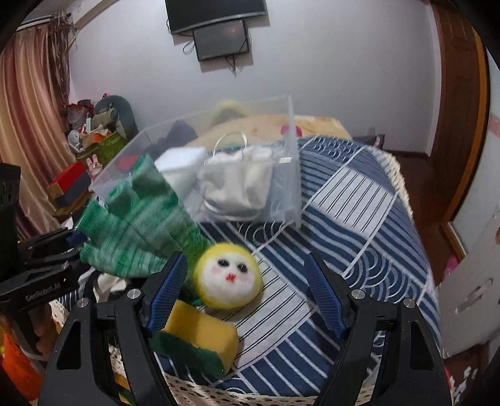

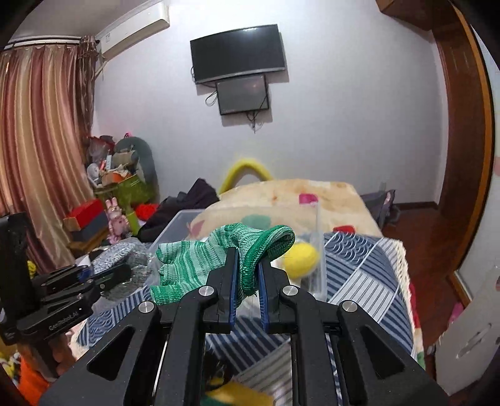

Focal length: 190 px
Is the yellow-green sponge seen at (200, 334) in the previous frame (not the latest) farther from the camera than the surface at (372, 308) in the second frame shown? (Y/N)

N

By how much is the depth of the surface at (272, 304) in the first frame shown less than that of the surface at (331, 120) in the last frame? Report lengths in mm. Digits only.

1171

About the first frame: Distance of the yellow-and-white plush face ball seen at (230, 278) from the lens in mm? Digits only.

114

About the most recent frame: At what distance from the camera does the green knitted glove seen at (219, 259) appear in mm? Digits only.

121

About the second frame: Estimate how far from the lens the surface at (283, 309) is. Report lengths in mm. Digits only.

68

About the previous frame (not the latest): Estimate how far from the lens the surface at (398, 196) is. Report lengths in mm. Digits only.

165

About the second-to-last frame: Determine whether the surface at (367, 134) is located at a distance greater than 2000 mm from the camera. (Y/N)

N

